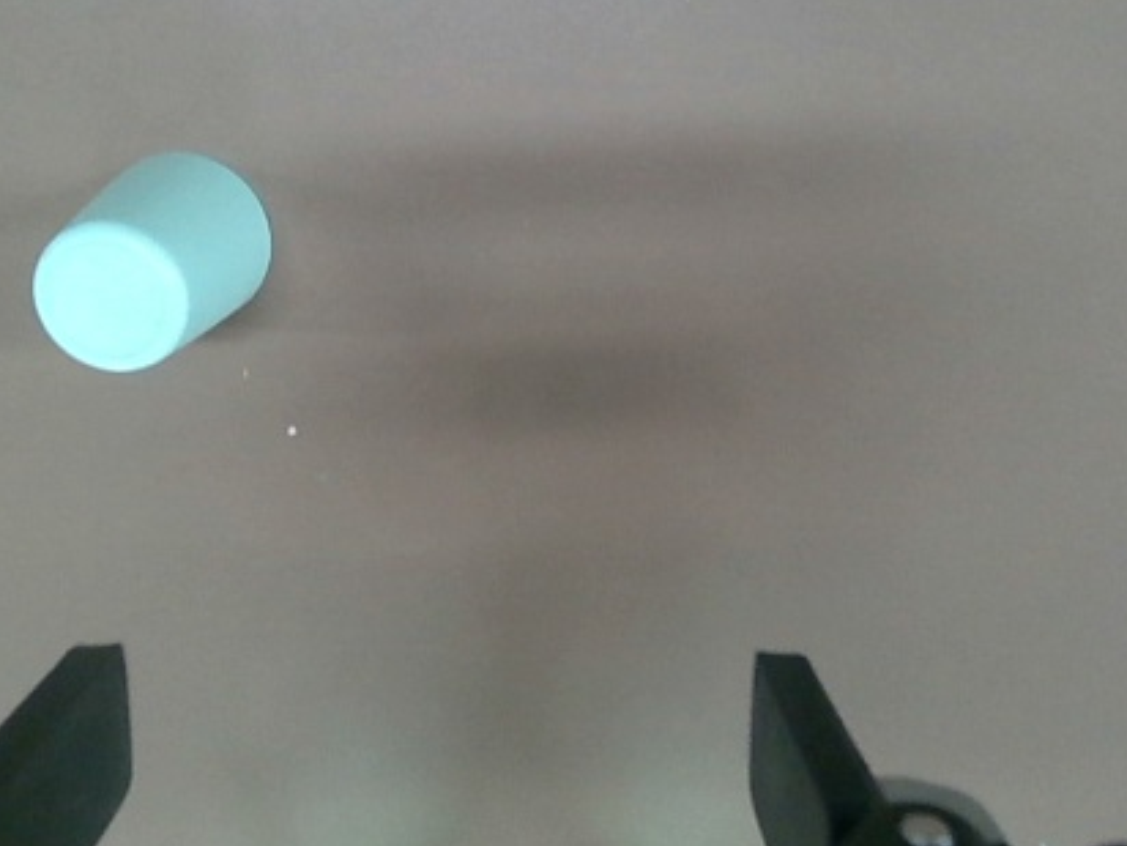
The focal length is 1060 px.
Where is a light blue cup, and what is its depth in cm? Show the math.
Pixel: (165, 253)
Endpoints: (90, 201), (212, 323)
Apparent span = sqrt((212 - 90)^2 + (323 - 201)^2) = 173 px
True span: about 6.2 cm
Depth = focal length * true span / apparent span = 1060 * 6.2 / 173 = 38.0 cm
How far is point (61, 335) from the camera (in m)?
0.377
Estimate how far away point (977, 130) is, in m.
0.432
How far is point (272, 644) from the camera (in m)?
0.518
